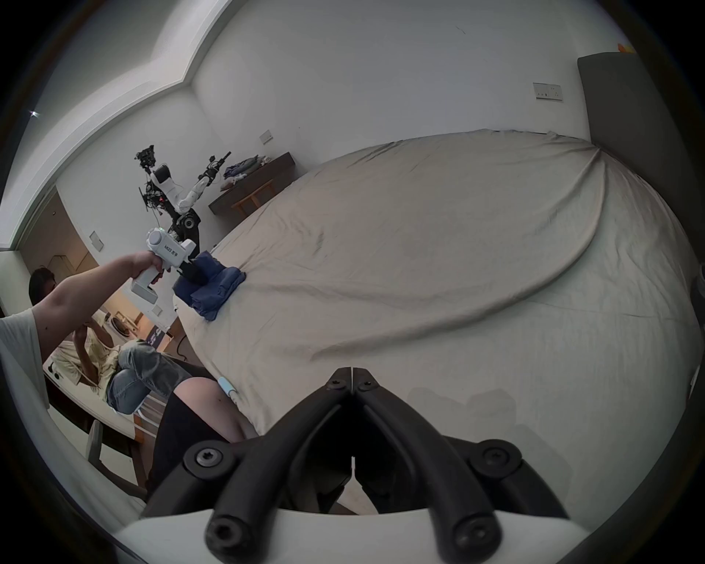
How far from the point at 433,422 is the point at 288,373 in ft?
0.645

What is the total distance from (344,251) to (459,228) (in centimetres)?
23.0

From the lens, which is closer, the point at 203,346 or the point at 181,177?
the point at 203,346

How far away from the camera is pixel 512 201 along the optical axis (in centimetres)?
32.8

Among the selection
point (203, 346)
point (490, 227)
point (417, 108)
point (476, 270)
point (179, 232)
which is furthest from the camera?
point (179, 232)

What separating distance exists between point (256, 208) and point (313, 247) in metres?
1.341

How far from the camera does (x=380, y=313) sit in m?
0.279

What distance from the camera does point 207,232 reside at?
1968 millimetres

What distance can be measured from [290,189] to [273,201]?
150 millimetres

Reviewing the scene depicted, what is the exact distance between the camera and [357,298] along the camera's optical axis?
1.038 feet

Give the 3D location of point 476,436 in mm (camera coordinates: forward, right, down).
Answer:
(133, 112, 140)

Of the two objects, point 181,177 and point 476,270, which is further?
point 181,177

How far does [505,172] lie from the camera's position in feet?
1.365

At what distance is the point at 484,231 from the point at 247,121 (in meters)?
2.256

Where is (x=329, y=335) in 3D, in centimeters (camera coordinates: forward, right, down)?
(28.7, -3.3, 7.4)

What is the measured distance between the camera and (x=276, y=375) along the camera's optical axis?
269 millimetres

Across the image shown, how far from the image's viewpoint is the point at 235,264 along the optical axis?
2.175ft

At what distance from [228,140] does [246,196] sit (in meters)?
1.151

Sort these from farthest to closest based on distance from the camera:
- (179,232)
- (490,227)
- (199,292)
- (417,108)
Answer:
(179,232)
(417,108)
(199,292)
(490,227)

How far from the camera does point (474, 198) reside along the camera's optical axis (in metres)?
0.383

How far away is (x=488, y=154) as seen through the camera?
0.541 metres

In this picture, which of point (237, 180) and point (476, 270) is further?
point (237, 180)

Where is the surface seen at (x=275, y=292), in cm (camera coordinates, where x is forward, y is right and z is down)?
(42.2, -16.2, 2.0)
